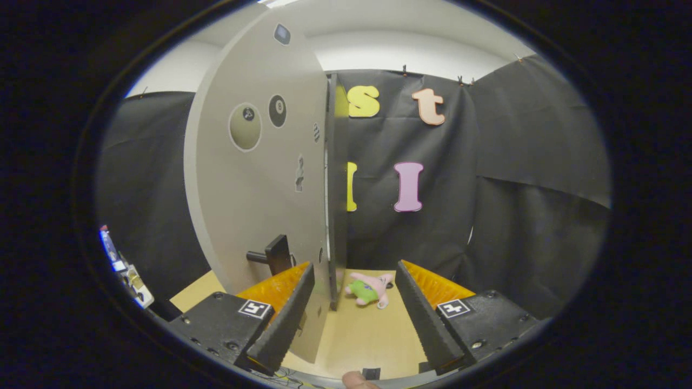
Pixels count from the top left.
Comparing the point at (370, 326) with the point at (392, 161), the nearer to the camera is the point at (370, 326).
From the viewpoint of this photo, the point at (363, 210) is 36.0in away.
Measured point to point, the point at (363, 210) and the point at (426, 257) are 19.5in apart.
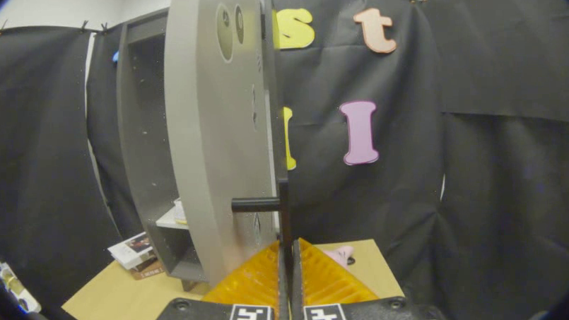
Comparing the point at (370, 277) with the point at (330, 75), the nearer to the camera is the point at (370, 277).
From the viewpoint of this photo, the point at (154, 258) is 26.1in away.
Measured point to point, the counter at (122, 302) and the point at (355, 40) are 55.5in apart.
